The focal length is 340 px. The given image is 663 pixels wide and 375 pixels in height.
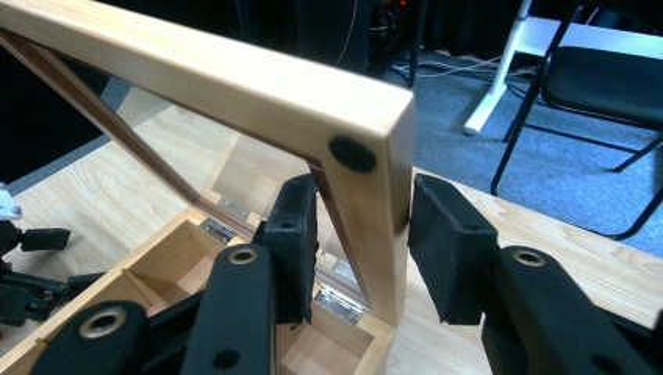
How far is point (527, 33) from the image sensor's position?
1.519 m

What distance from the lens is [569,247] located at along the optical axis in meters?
0.383

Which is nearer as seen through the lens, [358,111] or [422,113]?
[358,111]

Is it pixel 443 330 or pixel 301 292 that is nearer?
pixel 301 292

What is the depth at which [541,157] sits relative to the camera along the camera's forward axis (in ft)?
4.551

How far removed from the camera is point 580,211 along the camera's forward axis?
1189 mm

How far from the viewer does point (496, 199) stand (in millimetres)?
437

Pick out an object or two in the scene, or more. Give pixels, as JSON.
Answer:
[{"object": "small dark round bumper", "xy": [352, 155]}]

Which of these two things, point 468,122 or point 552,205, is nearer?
point 552,205

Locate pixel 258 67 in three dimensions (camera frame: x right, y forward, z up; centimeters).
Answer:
(-1.5, 7.3, 2.6)

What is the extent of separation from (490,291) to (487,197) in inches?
15.92

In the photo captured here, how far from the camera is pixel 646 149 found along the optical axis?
1.137 m

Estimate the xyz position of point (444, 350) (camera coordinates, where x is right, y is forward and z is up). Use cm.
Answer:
(10.5, 30.8, -14.9)

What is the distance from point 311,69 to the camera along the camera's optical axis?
0.233 feet

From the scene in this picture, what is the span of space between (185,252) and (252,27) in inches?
47.33

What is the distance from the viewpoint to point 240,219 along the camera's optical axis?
0.966 feet

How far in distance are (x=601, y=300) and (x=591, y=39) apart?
4.659 feet

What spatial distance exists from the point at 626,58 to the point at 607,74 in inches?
5.68
